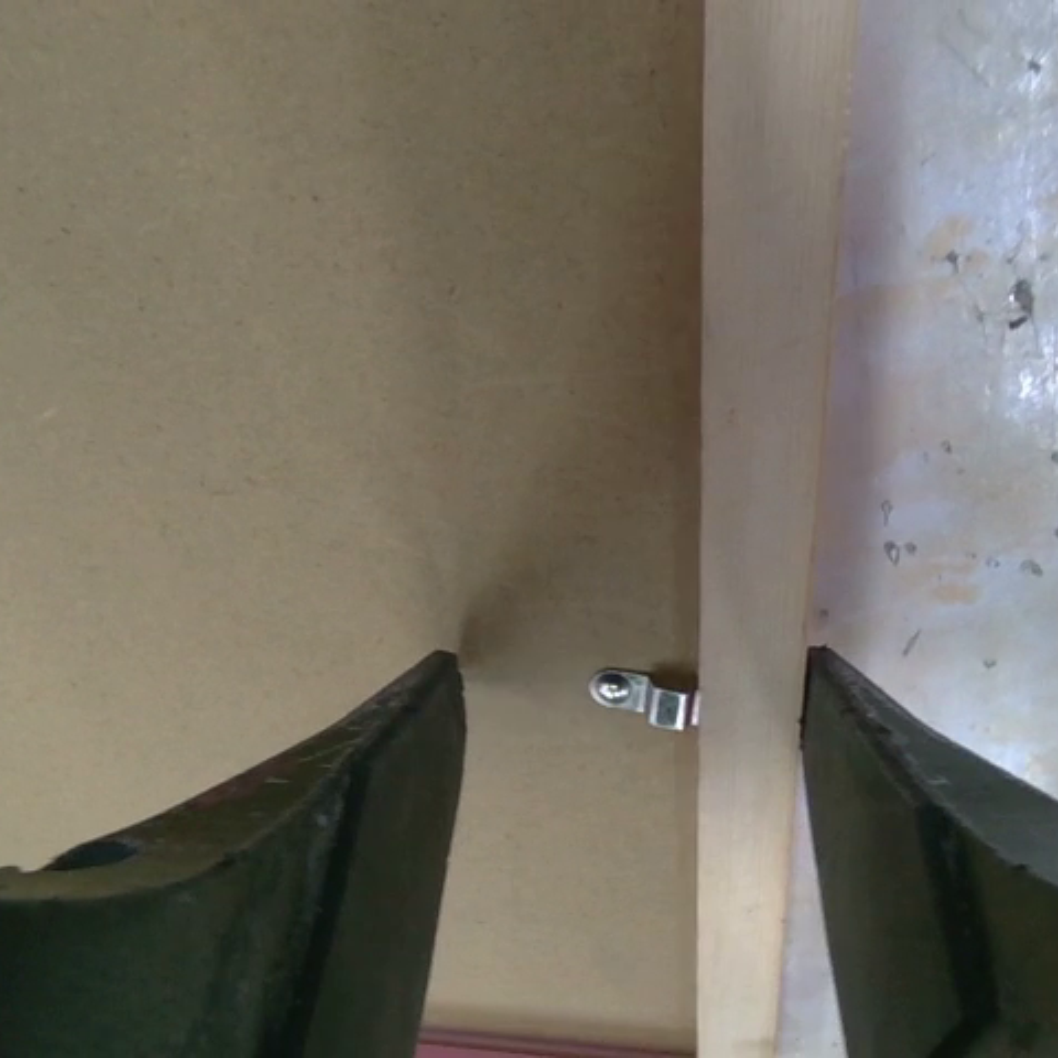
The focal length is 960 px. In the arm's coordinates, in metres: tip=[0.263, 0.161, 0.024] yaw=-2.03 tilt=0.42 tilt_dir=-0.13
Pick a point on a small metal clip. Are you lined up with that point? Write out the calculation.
Small metal clip: pixel (624, 688)
Going straight down, the gripper lands at: (638, 636)
Offset right in the image ≈ -0.003 m
Offset up in the image ≈ -0.010 m
Image right, in the arm's axes = (cos(yaw), sin(yaw)) = (cos(-2.03), sin(-2.03)) = (-0.443, -0.896)
Image up, in the arm's axes = (-sin(yaw), cos(yaw)) = (0.896, -0.443)
Move = offset right × image right + offset up × image up = -0.003 × (-0.443, -0.896) + (-0.010) × (0.896, -0.443) = (-0.008, 0.007) m
Goal = tip + move = (0.263, 0.161) + (-0.008, 0.007) = (0.255, 0.168) m
Length of the move = √((-0.008)² + 0.007²) = 0.011 m
Lined up (within 0.02 m)? 0.011 < 0.02, so yes
